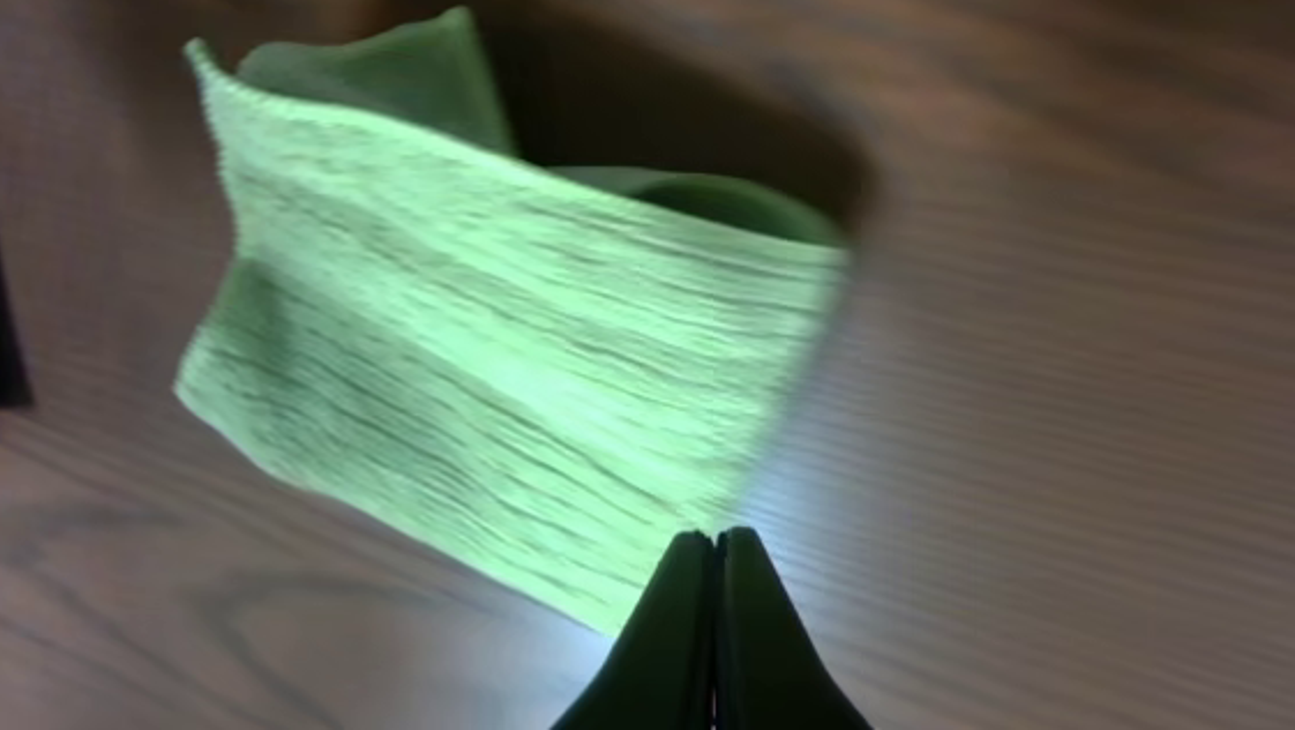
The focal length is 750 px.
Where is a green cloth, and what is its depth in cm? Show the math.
Location: (499, 349)
Opposite edges: (222, 174), (765, 431)
Span in the image = √((765 - 222)² + (431 - 174)²) = 601 px
Actual span ≈ 15.0 cm
Depth = focal length · actual span / span in the image = 750 · 15.0 / 601 = 18.7 cm
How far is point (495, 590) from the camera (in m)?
0.249
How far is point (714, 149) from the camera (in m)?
0.204
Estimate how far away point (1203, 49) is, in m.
0.177
